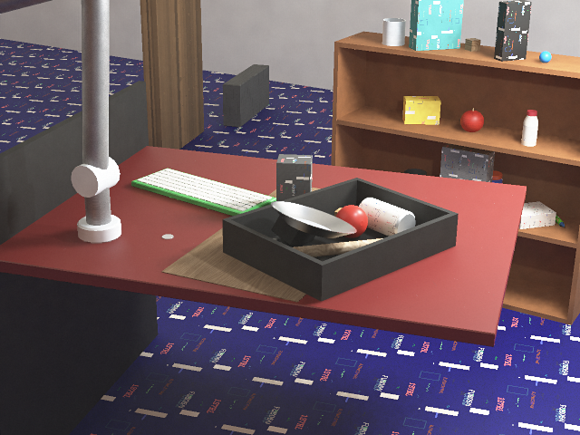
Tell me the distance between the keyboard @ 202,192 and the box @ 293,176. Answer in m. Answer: About 0.26 metres.
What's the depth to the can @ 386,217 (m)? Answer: About 2.04 metres.
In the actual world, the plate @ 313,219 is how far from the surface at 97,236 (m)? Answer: About 0.46 metres.
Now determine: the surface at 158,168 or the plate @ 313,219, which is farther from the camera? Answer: The surface at 158,168.
